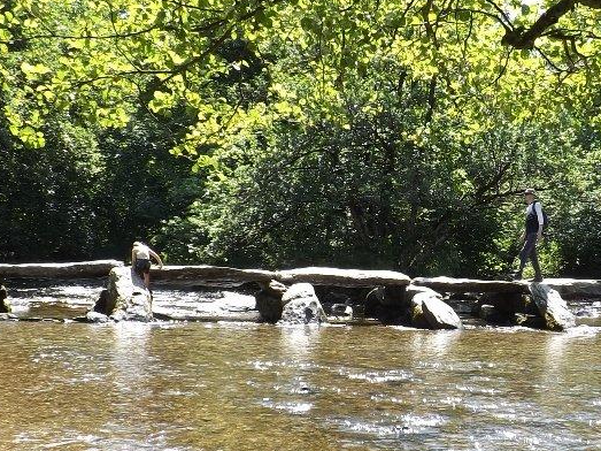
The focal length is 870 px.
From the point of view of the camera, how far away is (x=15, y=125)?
31.0 ft

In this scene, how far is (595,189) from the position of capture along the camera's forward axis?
25.3 metres

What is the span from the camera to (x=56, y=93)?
8854 millimetres

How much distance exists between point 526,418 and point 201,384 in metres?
3.26

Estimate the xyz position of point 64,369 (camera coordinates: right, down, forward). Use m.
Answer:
(-2.44, 1.52, 9.51)

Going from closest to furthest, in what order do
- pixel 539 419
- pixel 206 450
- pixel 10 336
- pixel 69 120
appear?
pixel 206 450, pixel 539 419, pixel 10 336, pixel 69 120

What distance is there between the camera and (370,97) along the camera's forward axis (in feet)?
73.6

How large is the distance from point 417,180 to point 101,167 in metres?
13.9

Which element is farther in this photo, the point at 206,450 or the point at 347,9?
the point at 347,9

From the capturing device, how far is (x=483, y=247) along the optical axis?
2402cm

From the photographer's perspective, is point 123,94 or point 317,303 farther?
point 317,303

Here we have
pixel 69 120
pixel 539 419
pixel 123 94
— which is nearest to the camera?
pixel 539 419

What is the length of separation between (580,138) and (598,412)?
79.7ft

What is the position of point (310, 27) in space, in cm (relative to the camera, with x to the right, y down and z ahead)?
(13, -214, 953)

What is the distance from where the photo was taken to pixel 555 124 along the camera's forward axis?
2204 cm

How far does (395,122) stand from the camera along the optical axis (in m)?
22.7

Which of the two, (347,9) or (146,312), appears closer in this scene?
(347,9)

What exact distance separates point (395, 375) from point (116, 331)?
19.9ft

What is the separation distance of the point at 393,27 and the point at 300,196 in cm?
1388

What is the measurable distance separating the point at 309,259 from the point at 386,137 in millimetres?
3964

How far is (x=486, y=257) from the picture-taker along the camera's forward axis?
24076 mm

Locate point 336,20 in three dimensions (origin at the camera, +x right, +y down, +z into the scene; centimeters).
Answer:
(42, -229, 979)

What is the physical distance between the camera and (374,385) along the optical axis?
8.61 m
